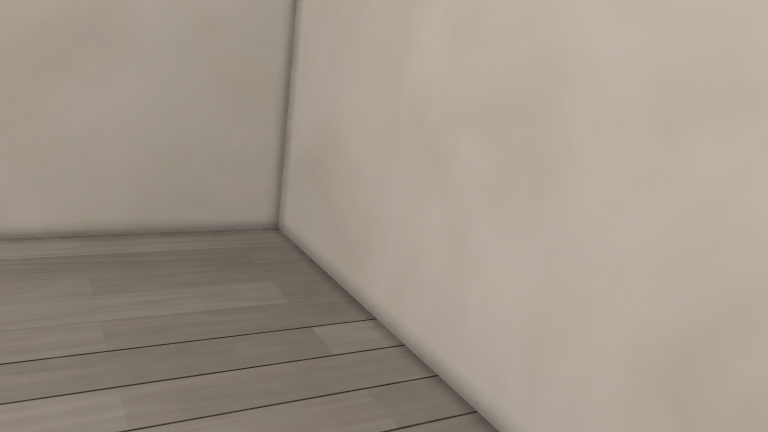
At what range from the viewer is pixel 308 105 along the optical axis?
1679 millimetres

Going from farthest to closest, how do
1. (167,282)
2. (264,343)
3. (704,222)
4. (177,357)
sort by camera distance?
(167,282)
(264,343)
(177,357)
(704,222)

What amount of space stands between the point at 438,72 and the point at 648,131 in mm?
466

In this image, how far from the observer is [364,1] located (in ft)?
4.58

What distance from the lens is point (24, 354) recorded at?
1087 mm

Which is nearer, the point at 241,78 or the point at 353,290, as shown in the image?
the point at 353,290

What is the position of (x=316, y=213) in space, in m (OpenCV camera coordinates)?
(-0.171, -0.006, 1.654)

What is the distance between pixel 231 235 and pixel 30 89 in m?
0.60

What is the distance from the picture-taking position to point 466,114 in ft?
3.58

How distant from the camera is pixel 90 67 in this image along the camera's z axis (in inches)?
60.72

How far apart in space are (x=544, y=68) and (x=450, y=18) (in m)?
0.26

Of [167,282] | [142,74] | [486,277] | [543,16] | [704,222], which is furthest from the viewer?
[142,74]

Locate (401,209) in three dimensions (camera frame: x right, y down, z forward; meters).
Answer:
(0.035, -0.013, 1.286)

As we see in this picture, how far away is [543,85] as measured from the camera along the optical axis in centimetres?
93.1

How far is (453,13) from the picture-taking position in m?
1.12

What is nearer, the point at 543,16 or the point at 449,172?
the point at 543,16

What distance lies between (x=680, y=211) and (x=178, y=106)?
4.238ft

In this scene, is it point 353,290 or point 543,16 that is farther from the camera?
point 353,290

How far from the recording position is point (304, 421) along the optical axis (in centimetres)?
100.2

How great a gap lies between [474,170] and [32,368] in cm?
78.5

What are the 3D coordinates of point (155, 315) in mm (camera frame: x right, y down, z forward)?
(-448, 195, 1279)

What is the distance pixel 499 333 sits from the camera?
1.03 m

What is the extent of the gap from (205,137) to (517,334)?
3.493ft
